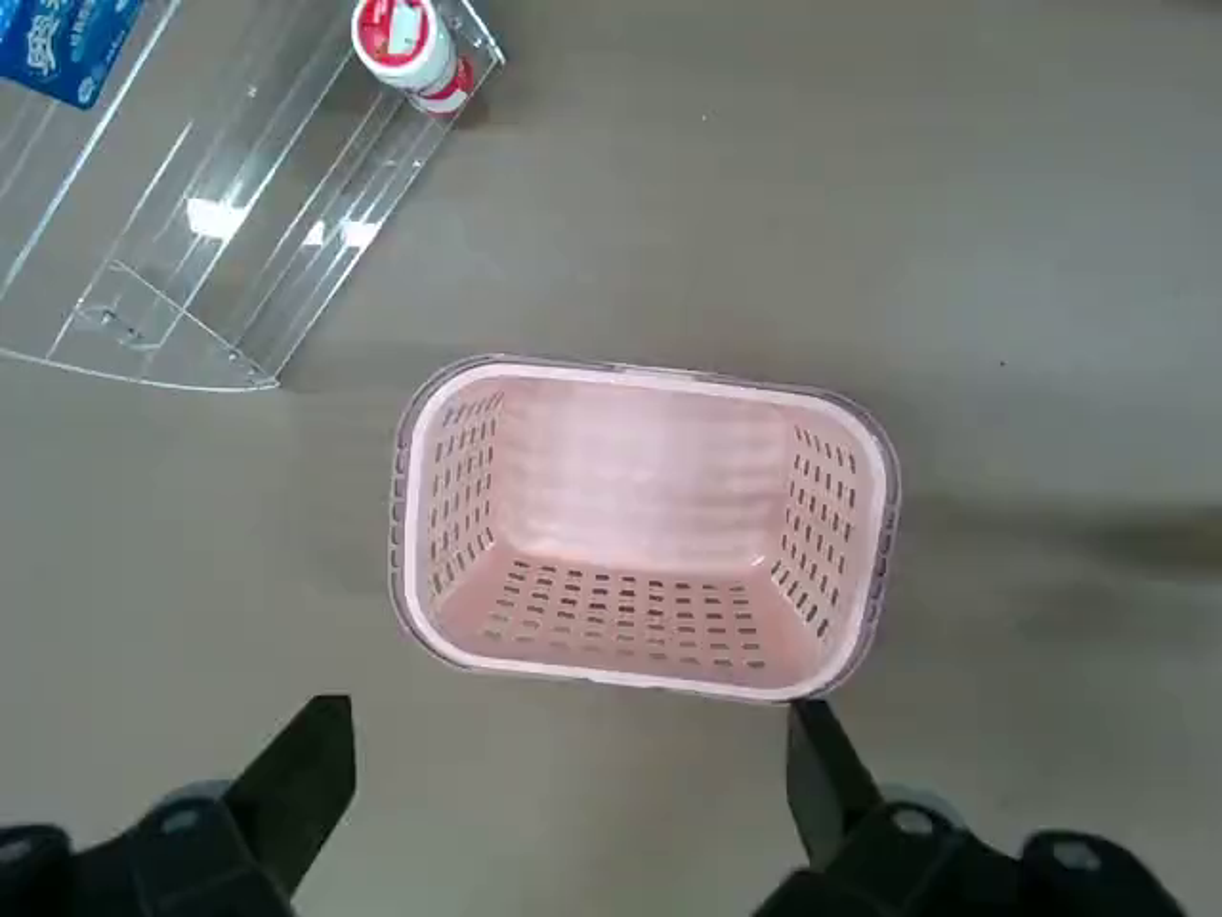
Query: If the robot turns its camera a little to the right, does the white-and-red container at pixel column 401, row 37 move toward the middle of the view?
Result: no
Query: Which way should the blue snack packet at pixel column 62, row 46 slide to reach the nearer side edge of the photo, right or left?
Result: left
